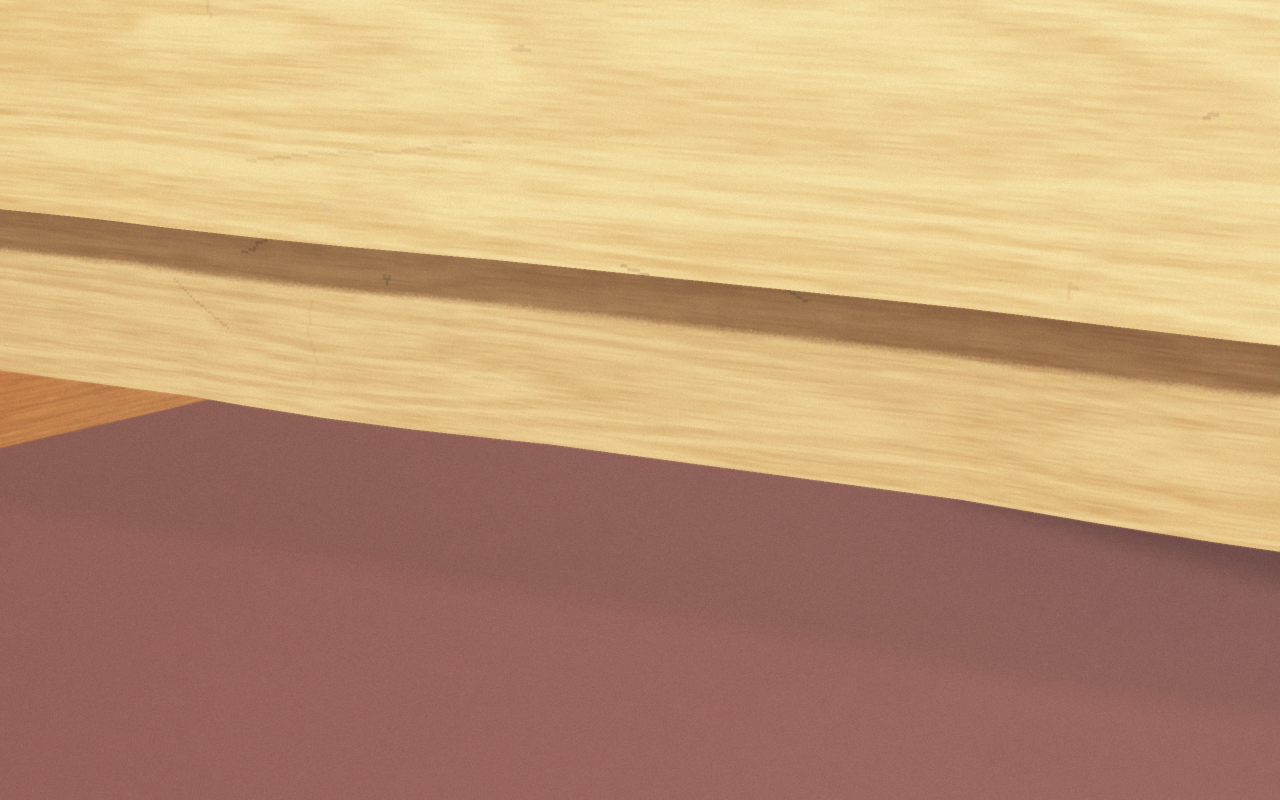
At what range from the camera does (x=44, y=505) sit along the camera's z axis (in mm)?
513

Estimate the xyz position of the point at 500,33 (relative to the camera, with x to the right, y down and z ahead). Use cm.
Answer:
(-1.8, -4.7, 21.3)

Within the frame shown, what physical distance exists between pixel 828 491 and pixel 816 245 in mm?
341

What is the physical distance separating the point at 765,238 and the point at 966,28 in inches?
1.40

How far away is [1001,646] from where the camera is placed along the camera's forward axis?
43.7cm

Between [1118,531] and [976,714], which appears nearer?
[976,714]

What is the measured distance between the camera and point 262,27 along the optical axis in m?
0.22

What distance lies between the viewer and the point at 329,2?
0.22 m

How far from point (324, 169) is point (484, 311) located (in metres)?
0.03

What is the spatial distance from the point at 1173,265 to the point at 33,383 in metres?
3.24

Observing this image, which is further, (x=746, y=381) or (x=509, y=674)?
(x=509, y=674)

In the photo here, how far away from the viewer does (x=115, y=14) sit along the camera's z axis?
23.0 cm

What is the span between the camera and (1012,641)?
17.32 inches

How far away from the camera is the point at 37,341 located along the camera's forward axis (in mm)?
274

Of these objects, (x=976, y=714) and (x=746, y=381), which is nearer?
(x=746, y=381)

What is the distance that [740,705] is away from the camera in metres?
0.40

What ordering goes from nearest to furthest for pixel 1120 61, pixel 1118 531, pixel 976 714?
pixel 1120 61 → pixel 976 714 → pixel 1118 531

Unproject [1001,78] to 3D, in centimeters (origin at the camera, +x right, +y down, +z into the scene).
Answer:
(4.3, -3.8, 19.5)

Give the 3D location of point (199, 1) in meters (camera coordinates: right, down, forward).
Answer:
(-0.060, -0.054, 0.225)

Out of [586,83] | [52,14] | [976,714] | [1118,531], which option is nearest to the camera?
[586,83]

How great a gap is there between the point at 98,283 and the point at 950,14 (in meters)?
0.14

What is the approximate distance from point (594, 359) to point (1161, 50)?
0.303ft

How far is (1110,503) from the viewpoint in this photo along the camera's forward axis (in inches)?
8.82
